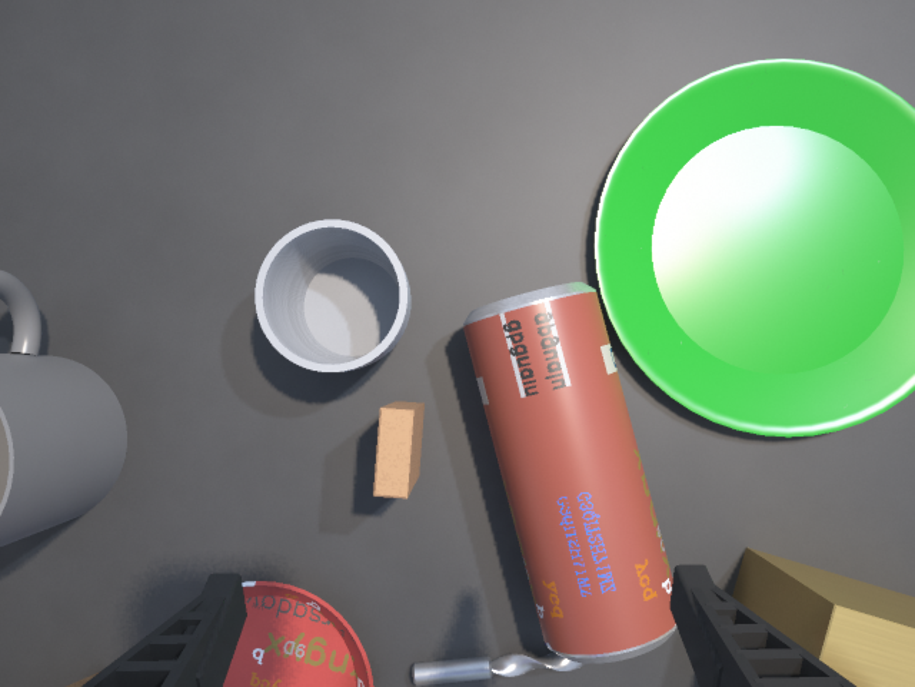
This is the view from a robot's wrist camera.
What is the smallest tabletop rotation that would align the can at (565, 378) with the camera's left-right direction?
76 degrees
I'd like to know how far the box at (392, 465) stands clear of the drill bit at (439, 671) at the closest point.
7.6cm
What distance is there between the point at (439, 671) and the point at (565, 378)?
13.6cm
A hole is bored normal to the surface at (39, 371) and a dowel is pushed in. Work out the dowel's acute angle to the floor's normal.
89 degrees
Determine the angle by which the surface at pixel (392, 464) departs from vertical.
90 degrees
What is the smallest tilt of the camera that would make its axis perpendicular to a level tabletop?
2 degrees
